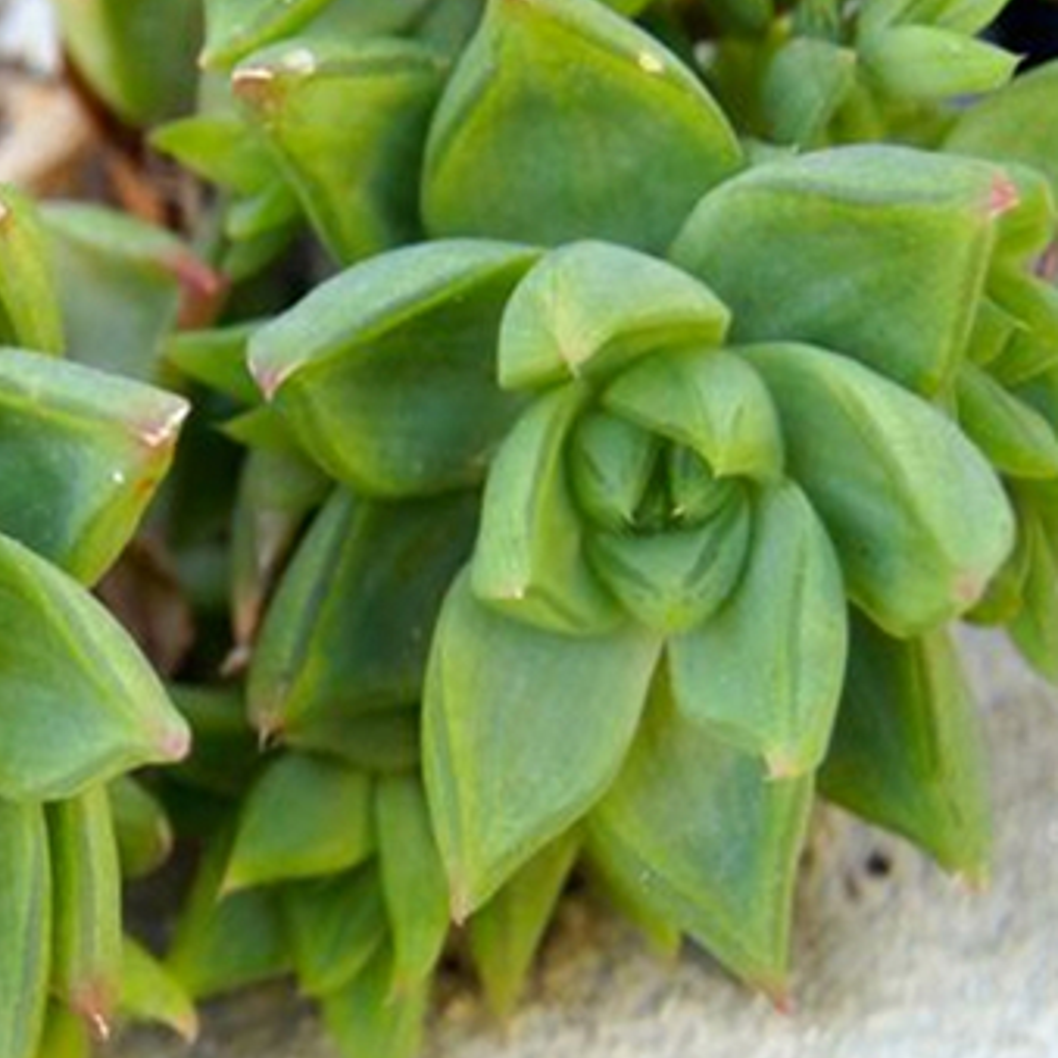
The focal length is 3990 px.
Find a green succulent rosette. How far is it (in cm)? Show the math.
Position in the image: (681, 522)
Edges: (631, 903), (744, 173)
Apparent span = √((744 - 631)² + (903 - 173)²) = 739 px
Real span ≈ 5.7 cm
Depth = focal length × real span / apparent span = 3990 × 5.7 / 739 = 30.8 cm
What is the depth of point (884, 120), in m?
0.34
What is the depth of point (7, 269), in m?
0.31
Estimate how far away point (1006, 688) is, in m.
0.38
